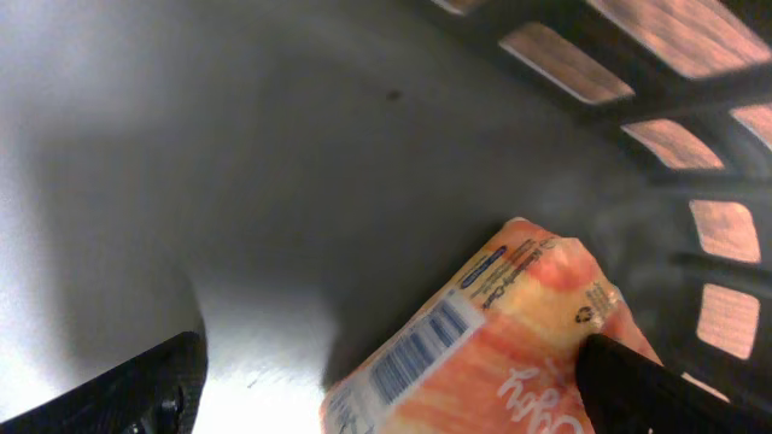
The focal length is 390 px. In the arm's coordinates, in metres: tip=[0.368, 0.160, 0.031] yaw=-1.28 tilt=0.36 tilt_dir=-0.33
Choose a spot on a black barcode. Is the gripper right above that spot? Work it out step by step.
Black barcode: pixel (440, 327)
Going straight down, the gripper lands at: (384, 355)
Error right in the image ≈ 0.012 m
Error up in the image ≈ 0.009 m
Image right, in the arm's axes = (cos(yaw), sin(yaw)) = (cos(-1.28), sin(-1.28)) = (0.287, -0.958)
Image up, in the arm's axes = (-sin(yaw), cos(yaw)) = (0.958, 0.287)
Move = error right × image right + error up × image up = 0.012 × (0.287, -0.958) + 0.009 × (0.958, 0.287) = (0.012, -0.009) m
New position = tip + move = (0.368, 0.160) + (0.012, -0.009) = (0.380, 0.151) m
Distance to move = √(0.012² + (-0.009)²) = 0.015 m
Lined up (within 0.02 m)? 0.015 < 0.02, so yes
